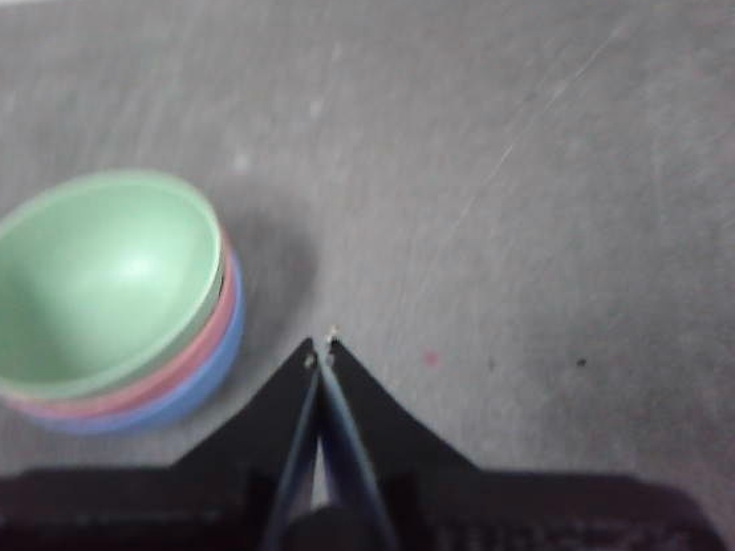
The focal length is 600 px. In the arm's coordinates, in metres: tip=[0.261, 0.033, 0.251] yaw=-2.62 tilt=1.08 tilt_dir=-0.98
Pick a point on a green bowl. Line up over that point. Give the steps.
Green bowl: at (93, 282)
Spot straight below the gripper: below the picture
Error right in the picture ~ -0.182 m
Error up in the picture ~ 0.176 m
Picture right, in the arm's axes = (cos(yaw), sin(yaw)) = (cos(-2.62), sin(-2.62)) = (-0.867, -0.498)
Picture up, in the arm's axes = (-sin(yaw), cos(yaw)) = (0.498, -0.867)
Move = error right * picture right + error up * picture up = -0.182 * (-0.867, -0.498) + 0.176 * (0.498, -0.867) = (0.245, -0.062) m
Target = tip + move = (0.261, 0.033) + (0.245, -0.062) = (0.506, -0.029) m
Distance to move = sqrt(0.245**2 + (-0.062)**2) = 0.253 m
Lined up before the move (within 0.02 m)? 0.253 >= 0.02, so no
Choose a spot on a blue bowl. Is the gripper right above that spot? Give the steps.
Blue bowl: at (175, 404)
Spot straight below the gripper: below the picture
Error right in the picture ~ -0.101 m
Error up in the picture ~ 0.074 m
Picture right, in the arm's axes = (cos(yaw), sin(yaw)) = (cos(-2.62), sin(-2.62)) = (-0.867, -0.498)
Picture up, in the arm's axes = (-sin(yaw), cos(yaw)) = (0.498, -0.867)
Move = error right * picture right + error up * picture up = -0.101 * (-0.867, -0.498) + 0.074 * (0.498, -0.867) = (0.124, -0.014) m
Target = tip + move = (0.261, 0.033) + (0.124, -0.014) = (0.385, 0.019) m
Distance to move = sqrt(0.124**2 + (-0.014)**2) = 0.125 m
Lined up (within 0.02 m)? 0.125 >= 0.02, so no
